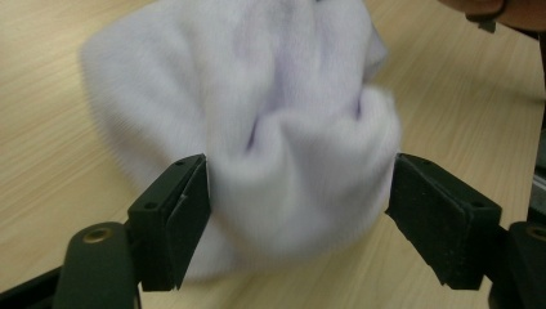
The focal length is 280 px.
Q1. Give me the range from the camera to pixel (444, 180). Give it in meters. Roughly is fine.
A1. 0.08 m

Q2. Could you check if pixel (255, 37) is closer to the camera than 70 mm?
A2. nope

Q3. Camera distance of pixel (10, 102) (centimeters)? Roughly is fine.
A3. 20 cm

